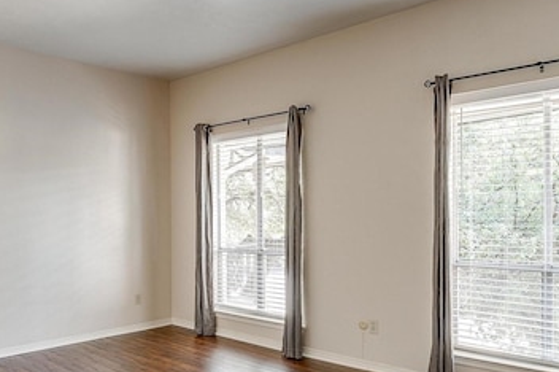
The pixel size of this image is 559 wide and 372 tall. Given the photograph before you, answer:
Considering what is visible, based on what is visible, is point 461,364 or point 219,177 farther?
point 219,177

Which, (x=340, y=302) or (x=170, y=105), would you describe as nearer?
(x=340, y=302)

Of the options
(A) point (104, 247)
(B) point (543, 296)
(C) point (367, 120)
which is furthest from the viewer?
(A) point (104, 247)

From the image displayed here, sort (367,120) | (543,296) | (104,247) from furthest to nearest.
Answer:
(104,247)
(367,120)
(543,296)

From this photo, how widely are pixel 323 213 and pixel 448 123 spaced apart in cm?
138

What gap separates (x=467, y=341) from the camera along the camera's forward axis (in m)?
3.96

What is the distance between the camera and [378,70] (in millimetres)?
4539

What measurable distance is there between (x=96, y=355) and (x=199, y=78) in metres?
3.31

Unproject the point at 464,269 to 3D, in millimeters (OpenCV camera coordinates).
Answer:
(1388, 642, 4026)

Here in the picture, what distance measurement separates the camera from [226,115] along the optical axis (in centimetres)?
571

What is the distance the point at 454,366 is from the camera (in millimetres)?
3958

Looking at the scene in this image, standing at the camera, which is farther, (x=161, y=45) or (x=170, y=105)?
(x=170, y=105)

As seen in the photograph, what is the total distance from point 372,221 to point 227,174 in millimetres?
1916

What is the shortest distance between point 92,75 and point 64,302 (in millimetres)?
2511

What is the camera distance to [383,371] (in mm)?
4323

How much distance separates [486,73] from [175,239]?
389 centimetres

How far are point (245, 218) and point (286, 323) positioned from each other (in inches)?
50.1

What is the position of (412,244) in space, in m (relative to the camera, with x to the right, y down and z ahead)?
(1.05, 0.48, 4.25)

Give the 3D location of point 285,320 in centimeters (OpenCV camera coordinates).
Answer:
(4, 131, 494)

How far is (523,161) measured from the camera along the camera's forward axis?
3.78 meters

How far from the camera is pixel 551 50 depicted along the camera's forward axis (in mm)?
3694

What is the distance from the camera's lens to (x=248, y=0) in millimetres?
4005

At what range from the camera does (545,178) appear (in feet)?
12.1
